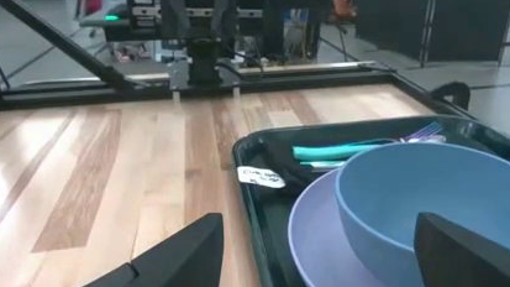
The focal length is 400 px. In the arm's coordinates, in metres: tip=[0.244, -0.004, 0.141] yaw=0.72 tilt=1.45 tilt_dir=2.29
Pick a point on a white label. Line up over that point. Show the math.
White label: pixel (259, 176)
Going straight down, the gripper lands: below the picture
Offset right in the picture ≈ -0.029 m
Offset up in the picture ≈ 0.284 m
Picture right, in the arm's axes = (cos(yaw), sin(yaw)) = (cos(0.72), sin(0.72)) = (0.752, 0.659)
Picture up, in the arm's axes = (-sin(yaw), cos(yaw)) = (-0.659, 0.752)
Move = offset right * picture right + offset up * picture up = -0.029 * (0.752, 0.659) + 0.284 * (-0.659, 0.752) = (-0.209, 0.194) m
Goal = tip + move = (0.244, -0.004) + (-0.209, 0.194) = (0.035, 0.190) m
Distance to move = sqrt((-0.209)^2 + 0.194^2) = 0.285 m
Lined up before the move (within 0.02 m)? 0.285 >= 0.02, so no
